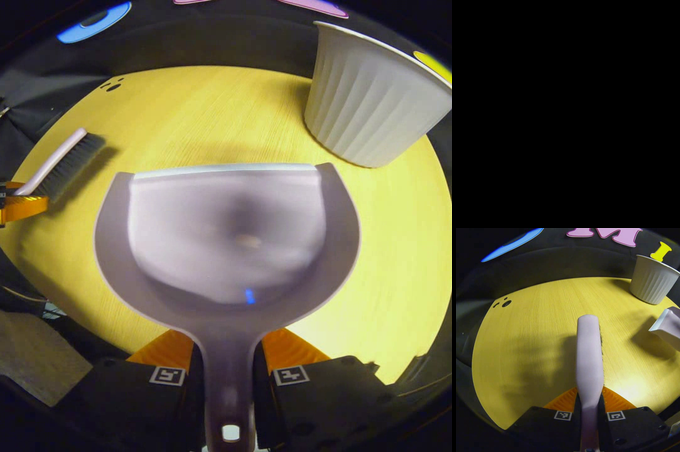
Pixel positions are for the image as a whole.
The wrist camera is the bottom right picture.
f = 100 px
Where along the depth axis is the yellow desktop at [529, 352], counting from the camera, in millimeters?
230 millimeters.
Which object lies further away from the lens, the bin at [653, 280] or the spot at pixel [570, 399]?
The bin at [653, 280].
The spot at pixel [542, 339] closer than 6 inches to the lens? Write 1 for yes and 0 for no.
0
